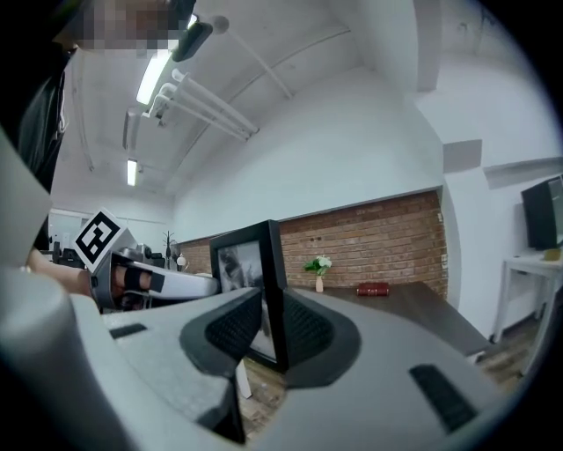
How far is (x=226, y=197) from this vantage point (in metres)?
1.927

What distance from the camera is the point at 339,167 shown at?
1.006 m

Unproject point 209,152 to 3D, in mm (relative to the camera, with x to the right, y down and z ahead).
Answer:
(-1325, -1480, 2384)

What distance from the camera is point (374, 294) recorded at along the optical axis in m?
0.708

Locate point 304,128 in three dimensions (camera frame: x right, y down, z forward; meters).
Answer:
(0.325, -1.045, 1.236)

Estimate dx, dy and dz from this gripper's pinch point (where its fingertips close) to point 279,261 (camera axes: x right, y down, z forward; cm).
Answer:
(1.1, -2.3, 0.1)

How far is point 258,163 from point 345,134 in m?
1.040

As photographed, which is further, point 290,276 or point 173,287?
point 290,276

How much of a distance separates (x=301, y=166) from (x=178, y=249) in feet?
13.545

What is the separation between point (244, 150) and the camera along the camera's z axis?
180.4 cm

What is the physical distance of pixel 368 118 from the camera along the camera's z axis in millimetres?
853

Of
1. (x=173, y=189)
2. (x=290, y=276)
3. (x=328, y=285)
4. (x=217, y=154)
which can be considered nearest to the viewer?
(x=328, y=285)

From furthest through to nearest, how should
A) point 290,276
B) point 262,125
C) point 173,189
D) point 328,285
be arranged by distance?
point 173,189
point 262,125
point 290,276
point 328,285

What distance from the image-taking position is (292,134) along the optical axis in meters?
1.323

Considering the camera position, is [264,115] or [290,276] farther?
[264,115]

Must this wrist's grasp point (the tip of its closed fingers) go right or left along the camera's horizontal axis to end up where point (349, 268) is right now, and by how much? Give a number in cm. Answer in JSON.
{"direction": "right", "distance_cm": 64.0}

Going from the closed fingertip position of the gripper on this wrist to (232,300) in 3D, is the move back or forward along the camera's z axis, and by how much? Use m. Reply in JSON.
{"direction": "back", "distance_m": 0.022}

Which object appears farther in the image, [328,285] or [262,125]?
[262,125]

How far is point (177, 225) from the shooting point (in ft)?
11.208

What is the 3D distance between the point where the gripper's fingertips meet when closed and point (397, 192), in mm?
1122

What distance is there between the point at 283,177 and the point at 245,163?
0.729 meters

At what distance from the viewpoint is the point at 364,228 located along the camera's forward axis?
3.205 ft

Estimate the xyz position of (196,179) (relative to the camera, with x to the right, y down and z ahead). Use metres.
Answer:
(-1.843, -1.085, 2.809)

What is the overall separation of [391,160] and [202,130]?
8.564 ft

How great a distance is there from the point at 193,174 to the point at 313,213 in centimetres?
321.3

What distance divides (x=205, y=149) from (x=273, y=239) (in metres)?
2.975

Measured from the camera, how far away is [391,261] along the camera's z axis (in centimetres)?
82.5
